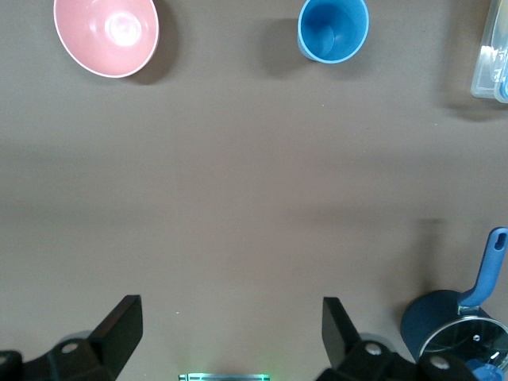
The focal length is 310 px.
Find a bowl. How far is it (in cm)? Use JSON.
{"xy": [109, 36], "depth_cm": 44.2}
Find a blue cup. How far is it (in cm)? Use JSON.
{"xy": [332, 25], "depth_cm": 44.1}
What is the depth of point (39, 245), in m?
0.560
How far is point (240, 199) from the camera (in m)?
0.535
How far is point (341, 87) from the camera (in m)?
0.481
